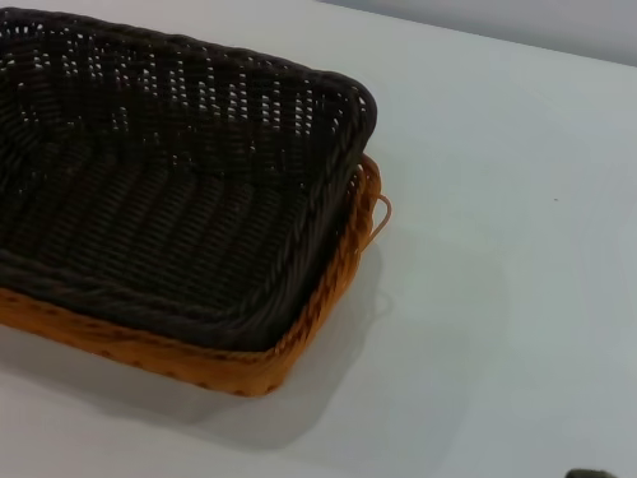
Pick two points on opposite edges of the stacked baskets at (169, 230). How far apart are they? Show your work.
True span ≈ 23.2 cm
Edge pixels: (139, 367), (211, 44)
Span in pixels = √((211 - 139)² + (367 - 44)²) = 331 px
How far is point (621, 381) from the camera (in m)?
0.550
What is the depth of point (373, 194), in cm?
52.5
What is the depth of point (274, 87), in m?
0.550
